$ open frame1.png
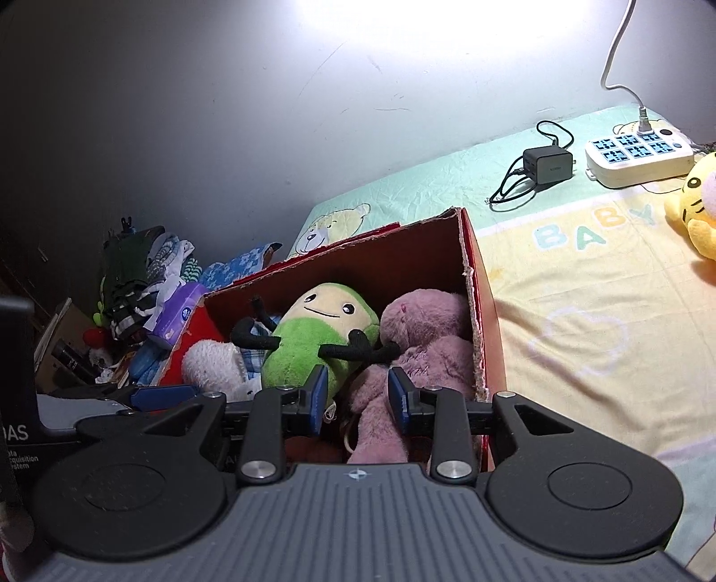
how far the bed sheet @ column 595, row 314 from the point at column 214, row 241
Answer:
~887 millimetres.
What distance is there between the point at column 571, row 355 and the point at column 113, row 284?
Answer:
~880 millimetres.
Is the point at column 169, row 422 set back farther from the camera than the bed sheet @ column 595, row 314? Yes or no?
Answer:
No.
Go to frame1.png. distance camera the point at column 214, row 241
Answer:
~862 millimetres.
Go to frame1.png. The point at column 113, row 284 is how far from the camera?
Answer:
~648 millimetres.
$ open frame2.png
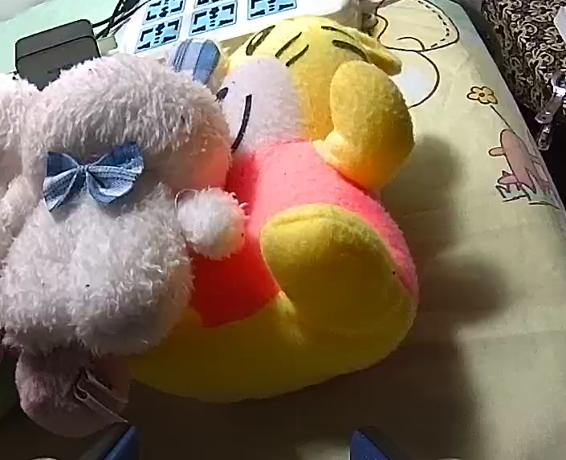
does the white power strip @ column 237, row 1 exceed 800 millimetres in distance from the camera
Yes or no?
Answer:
No.
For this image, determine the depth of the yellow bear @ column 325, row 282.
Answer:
~174 millimetres.
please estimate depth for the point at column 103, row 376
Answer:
~184 millimetres.
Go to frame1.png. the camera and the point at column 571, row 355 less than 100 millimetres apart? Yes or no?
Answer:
No.
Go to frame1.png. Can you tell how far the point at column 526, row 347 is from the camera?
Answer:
~263 millimetres.
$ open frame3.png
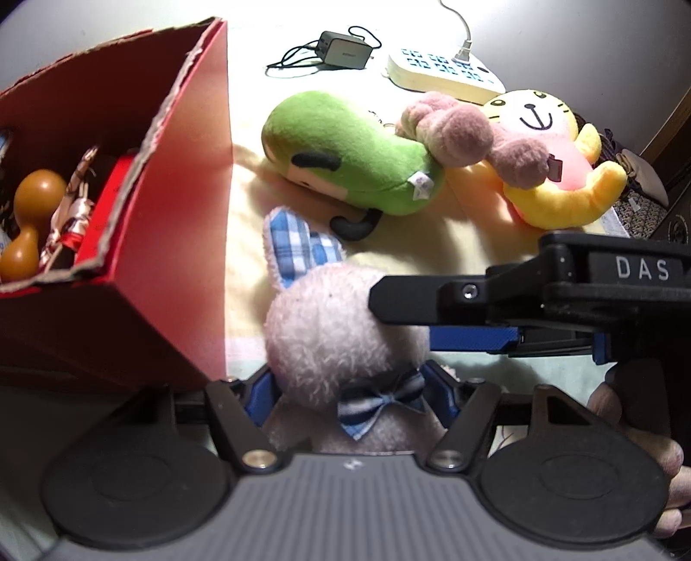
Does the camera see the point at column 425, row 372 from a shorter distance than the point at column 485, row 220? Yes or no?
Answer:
Yes.
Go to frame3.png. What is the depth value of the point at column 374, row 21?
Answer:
~453 millimetres.
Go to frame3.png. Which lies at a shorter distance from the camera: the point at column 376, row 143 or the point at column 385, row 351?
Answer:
The point at column 385, row 351.
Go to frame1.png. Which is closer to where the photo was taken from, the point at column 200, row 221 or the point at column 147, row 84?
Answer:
The point at column 147, row 84.
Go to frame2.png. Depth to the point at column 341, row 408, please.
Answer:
~233 millimetres.
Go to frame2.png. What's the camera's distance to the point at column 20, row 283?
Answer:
~177 millimetres.
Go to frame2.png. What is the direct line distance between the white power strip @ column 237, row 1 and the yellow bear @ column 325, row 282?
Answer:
~284 millimetres.
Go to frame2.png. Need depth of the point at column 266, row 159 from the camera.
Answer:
~229 millimetres.
